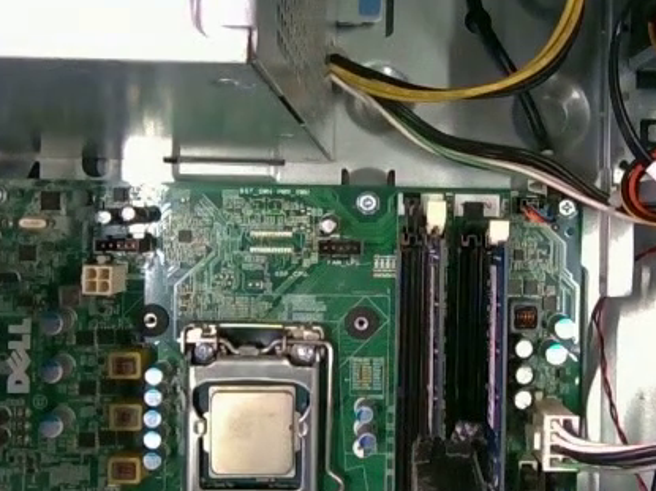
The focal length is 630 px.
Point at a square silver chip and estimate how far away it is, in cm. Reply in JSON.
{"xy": [252, 438], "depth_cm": 21.9}
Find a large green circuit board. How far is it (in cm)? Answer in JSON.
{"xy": [237, 258], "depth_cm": 22.6}
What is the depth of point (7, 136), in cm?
17.4
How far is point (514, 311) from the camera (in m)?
0.22
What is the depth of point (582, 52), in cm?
24.3
